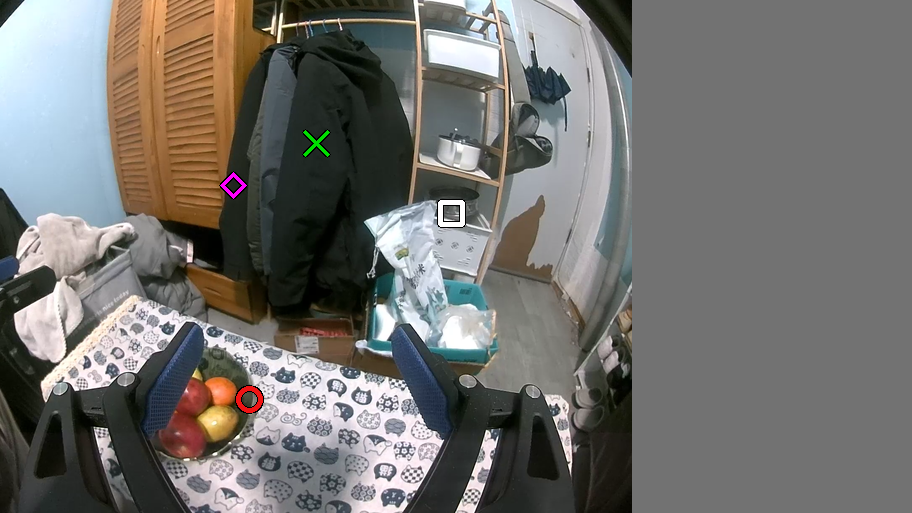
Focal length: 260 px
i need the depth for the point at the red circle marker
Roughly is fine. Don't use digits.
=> Three hundred eighty-three millimetres
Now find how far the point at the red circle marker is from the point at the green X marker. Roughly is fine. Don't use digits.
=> Five hundred forty-six millimetres
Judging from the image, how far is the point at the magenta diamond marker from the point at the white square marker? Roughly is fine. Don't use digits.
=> Seven hundred one millimetres
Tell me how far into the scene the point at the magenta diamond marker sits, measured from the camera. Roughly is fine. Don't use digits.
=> Six hundred seventy-nine millimetres
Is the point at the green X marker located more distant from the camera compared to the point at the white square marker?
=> No
